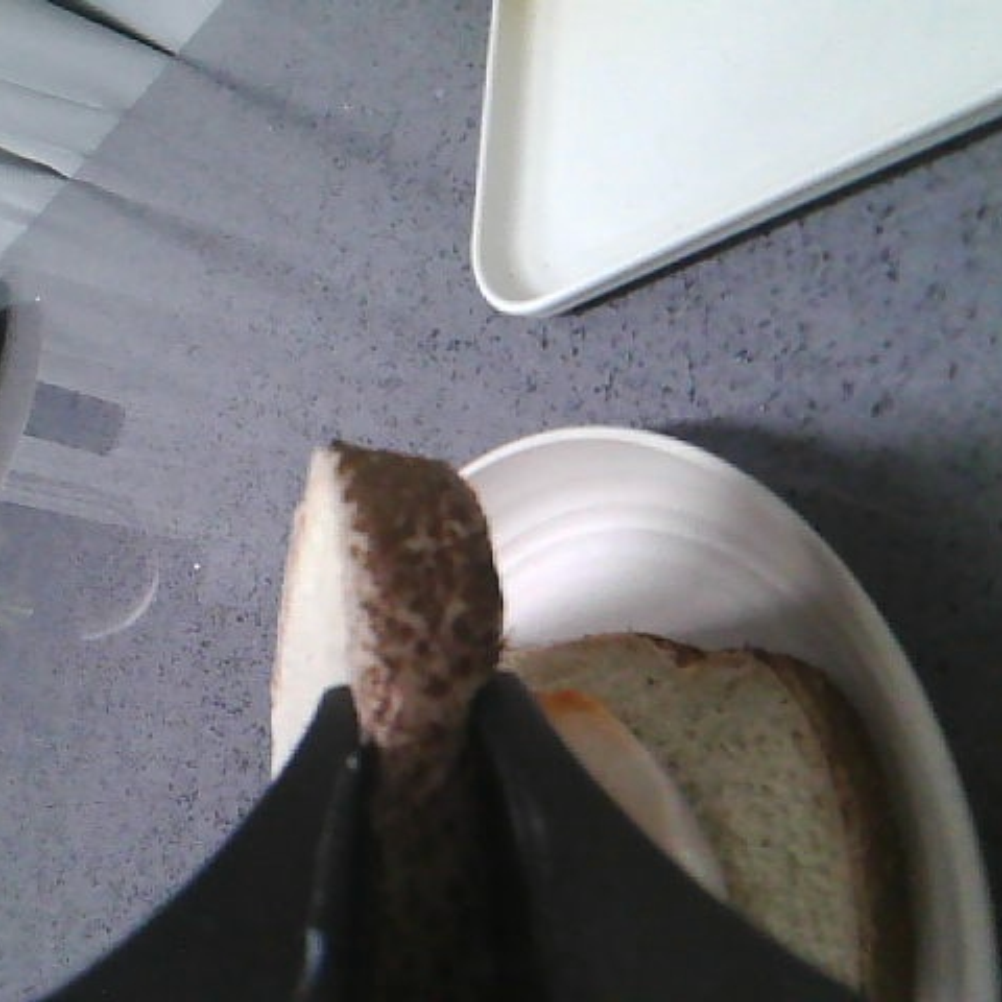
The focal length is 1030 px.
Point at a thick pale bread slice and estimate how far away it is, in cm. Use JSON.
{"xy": [760, 742], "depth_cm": 16.5}
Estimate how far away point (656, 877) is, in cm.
7.4
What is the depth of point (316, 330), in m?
0.392
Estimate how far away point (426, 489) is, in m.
0.113
